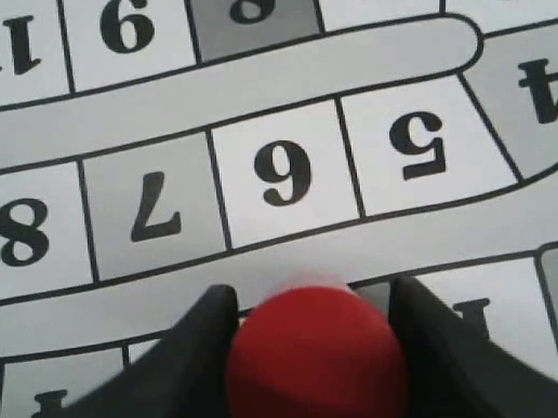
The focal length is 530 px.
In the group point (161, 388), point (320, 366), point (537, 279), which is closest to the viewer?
point (161, 388)

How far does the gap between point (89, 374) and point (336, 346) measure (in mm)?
113

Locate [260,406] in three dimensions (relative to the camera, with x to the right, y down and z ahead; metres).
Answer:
(-0.003, 0.035, 0.096)

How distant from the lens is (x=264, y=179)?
0.18 meters

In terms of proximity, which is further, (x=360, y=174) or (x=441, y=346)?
(x=360, y=174)

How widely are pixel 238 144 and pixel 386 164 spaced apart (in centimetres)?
5.2

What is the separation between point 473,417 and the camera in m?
0.07

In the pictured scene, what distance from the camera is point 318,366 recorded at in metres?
0.10

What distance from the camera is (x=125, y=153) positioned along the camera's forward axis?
0.621ft

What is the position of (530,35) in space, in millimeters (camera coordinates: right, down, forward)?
(88, -61, 185)

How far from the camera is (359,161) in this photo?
0.600 feet

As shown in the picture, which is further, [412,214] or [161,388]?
[412,214]

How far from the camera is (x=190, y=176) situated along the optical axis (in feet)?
0.61

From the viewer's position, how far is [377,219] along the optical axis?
180 mm

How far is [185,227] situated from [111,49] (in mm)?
72

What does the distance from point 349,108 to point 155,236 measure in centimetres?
8.1

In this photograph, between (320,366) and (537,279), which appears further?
(537,279)

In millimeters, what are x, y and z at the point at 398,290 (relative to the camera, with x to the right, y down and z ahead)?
(25, 17, 111)

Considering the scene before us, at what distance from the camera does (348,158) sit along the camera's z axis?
18.3 cm

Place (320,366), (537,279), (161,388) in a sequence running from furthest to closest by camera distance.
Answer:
1. (537,279)
2. (320,366)
3. (161,388)

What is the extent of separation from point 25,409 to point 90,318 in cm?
3.5

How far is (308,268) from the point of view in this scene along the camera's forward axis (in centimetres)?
17.9

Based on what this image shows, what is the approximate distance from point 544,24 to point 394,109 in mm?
61
